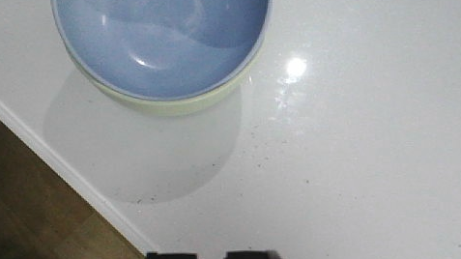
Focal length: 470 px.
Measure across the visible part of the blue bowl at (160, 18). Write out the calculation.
Physical size ≈ 12.9 cm
Opposite edges: (55, 21), (265, 21)
Apparent size = 265 - 55 = 210 px
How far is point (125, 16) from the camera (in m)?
0.343
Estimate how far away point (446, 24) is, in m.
0.380
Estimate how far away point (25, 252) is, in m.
1.096
